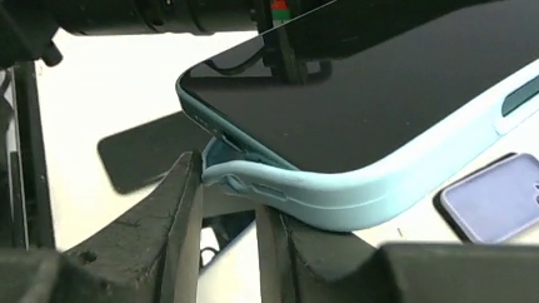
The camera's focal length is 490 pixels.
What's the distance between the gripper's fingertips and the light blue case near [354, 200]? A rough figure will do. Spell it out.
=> Seven centimetres
